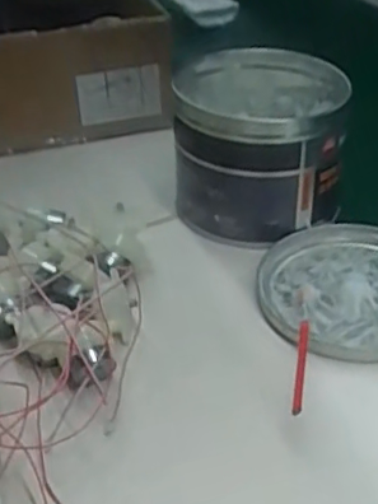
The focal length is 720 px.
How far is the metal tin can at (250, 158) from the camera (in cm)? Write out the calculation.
Endpoints: (262, 48), (262, 245)
Actual span ≈ 15.3 cm
Apparent span = 245 - 48 = 197 px
Depth = focal length × actual span / apparent span = 720 × 15.3 / 197 = 55.9 cm
